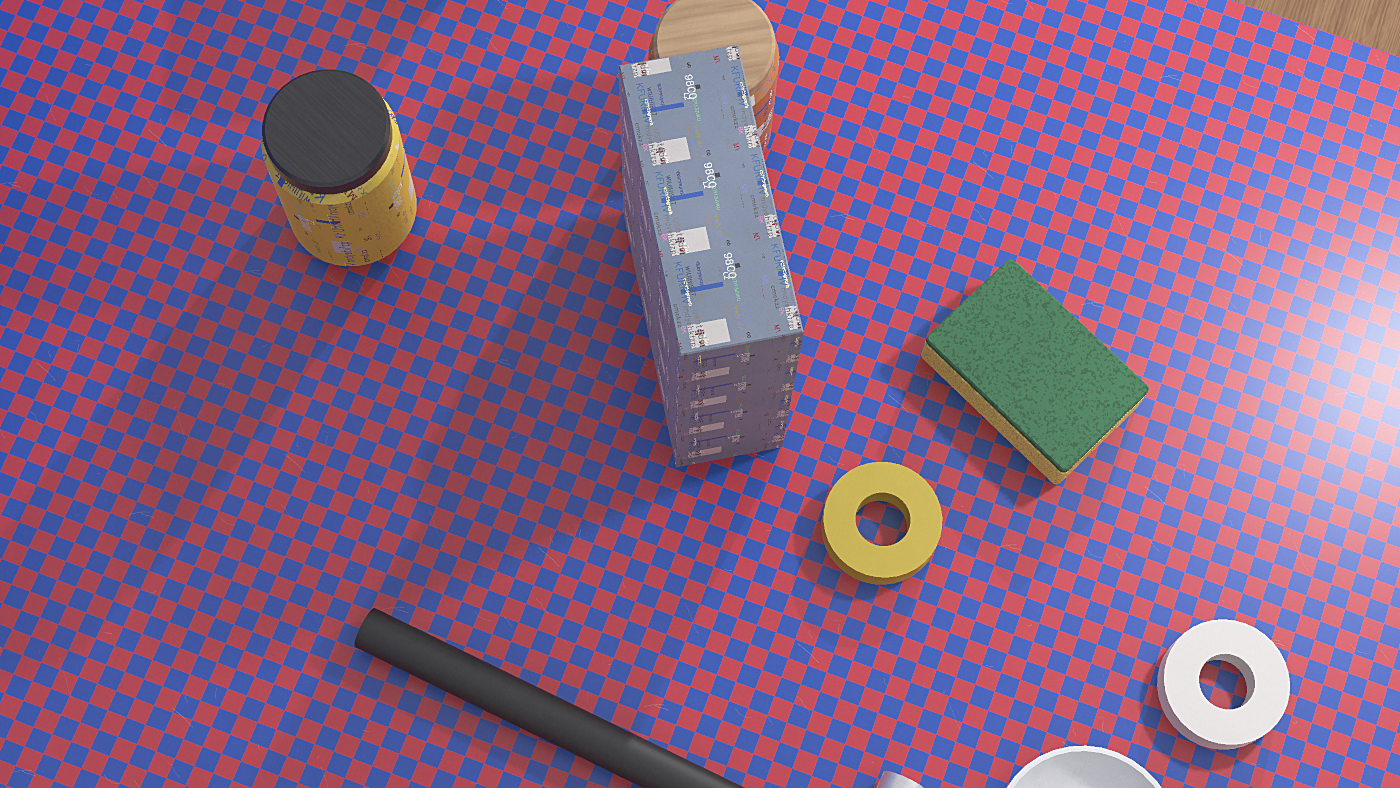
More than 20 cm wide: is that true of the jar at x=339, y=167?
A: No B: Yes
A: No

More than 10 cm wide: is that true of the sponge at x=1033, y=371?
A: No B: Yes
A: No

More than 3 cm wide: is that true of the roll of tape at x=895, y=492?
A: No B: Yes
B: Yes

